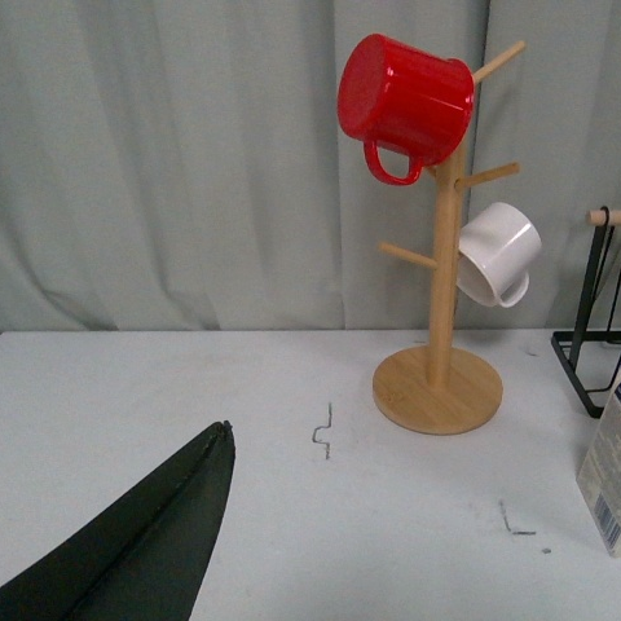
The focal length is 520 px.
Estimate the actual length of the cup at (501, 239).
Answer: 92 mm
